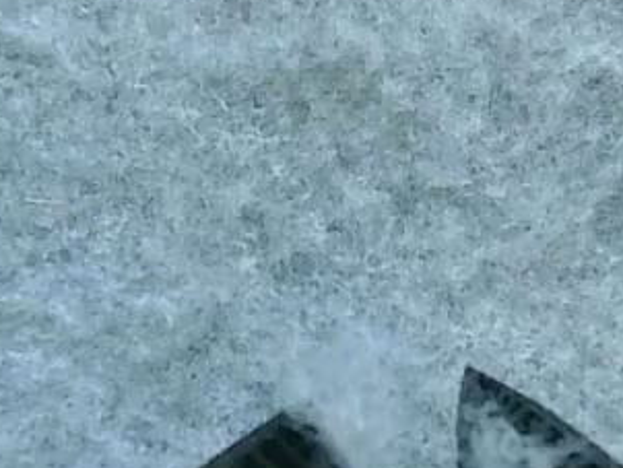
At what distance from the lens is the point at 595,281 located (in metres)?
0.13

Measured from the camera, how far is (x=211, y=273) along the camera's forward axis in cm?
14.2

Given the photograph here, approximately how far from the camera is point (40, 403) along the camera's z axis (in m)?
0.14

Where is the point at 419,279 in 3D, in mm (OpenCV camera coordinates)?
(16, 7, 136)

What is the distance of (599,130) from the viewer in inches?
5.29

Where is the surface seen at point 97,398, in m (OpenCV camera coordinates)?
(-0.032, 0.025, 0.143)

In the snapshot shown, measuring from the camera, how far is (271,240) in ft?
0.46

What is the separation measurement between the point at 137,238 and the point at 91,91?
0.02 m

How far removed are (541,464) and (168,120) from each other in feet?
0.25

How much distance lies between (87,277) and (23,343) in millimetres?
14

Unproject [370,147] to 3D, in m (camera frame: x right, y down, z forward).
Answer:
(0.009, -0.013, 0.140)

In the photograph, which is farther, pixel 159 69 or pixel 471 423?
pixel 159 69

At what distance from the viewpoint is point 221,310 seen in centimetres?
14.1

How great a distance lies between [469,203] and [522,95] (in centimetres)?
1.8

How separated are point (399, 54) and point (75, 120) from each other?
0.05 metres

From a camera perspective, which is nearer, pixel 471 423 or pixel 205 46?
pixel 471 423

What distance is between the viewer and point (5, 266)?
147 millimetres

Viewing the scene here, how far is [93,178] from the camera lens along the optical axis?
0.15 meters

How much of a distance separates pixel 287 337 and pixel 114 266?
29 millimetres

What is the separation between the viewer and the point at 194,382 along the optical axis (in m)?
0.14
